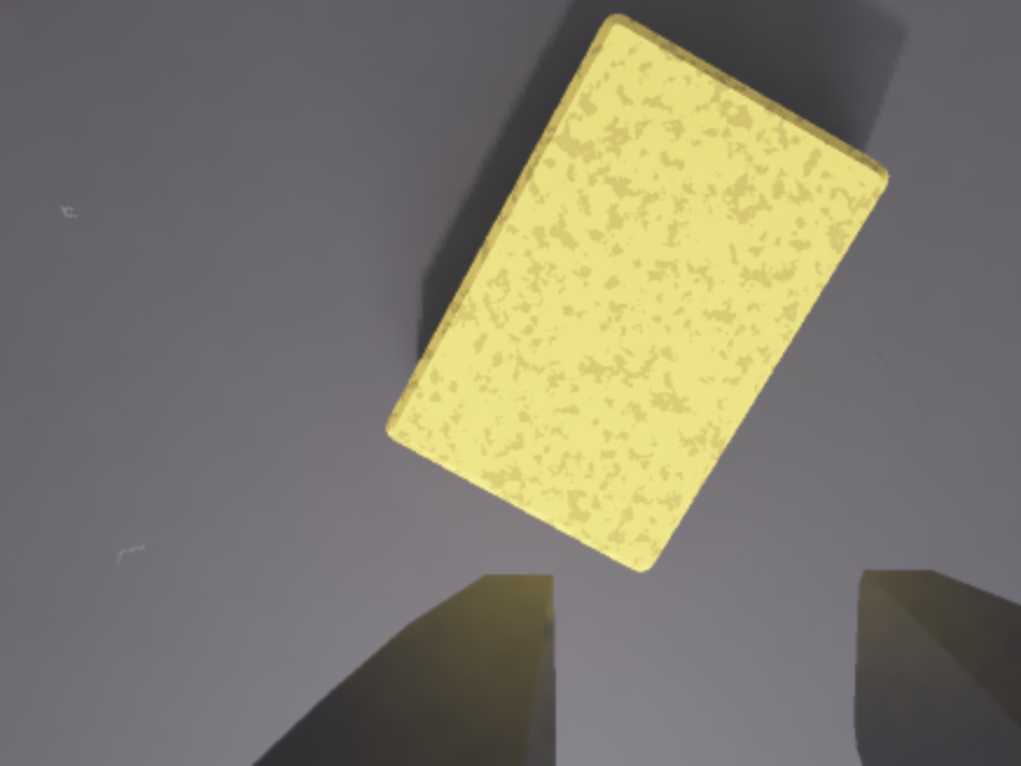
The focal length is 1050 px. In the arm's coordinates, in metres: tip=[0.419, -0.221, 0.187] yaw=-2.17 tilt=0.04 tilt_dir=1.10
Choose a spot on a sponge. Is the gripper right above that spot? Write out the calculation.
Sponge: pixel (634, 293)
Where the gripper would land: (666, 370)
Error right in the image: about -0.006 m
Error up in the image: about 0.015 m
Image right, in the arm's axes = (cos(yaw), sin(yaw)) = (cos(-2.17), sin(-2.17)) = (-0.564, -0.826)
Image up, in the arm's axes = (-sin(yaw), cos(yaw)) = (0.826, -0.564)
Move = error right * image right + error up * image up = -0.006 * (-0.564, -0.826) + 0.015 * (0.826, -0.564) = (0.016, -0.004) m
New position = tip + move = (0.419, -0.221) + (0.016, -0.004) = (0.435, -0.225) m
Length of the move = sqrt(0.016^2 + (-0.004)^2) = 0.016 m
Lined up (within 0.02 m)? 0.016 < 0.02, so yes
